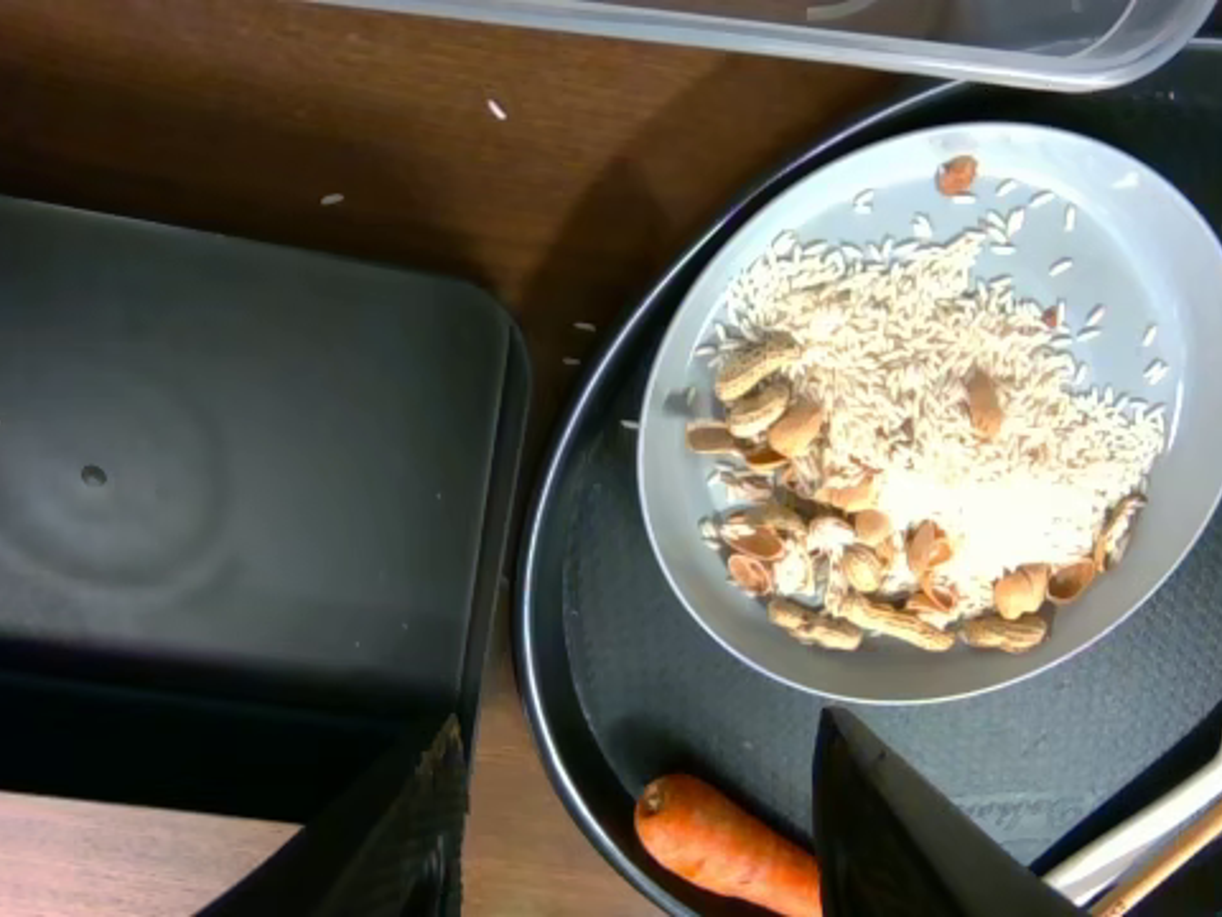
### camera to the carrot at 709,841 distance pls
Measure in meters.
0.30 meters

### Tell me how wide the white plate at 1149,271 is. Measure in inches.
7 inches

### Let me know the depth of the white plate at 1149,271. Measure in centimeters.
24 centimeters

